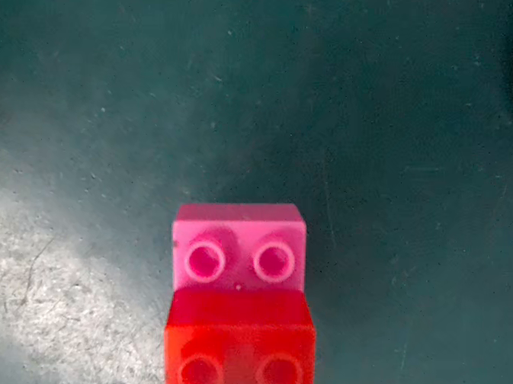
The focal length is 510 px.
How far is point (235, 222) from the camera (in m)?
0.114
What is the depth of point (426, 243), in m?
0.227
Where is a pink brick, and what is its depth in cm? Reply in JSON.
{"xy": [238, 244], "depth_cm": 11.5}
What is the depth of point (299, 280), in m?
0.116
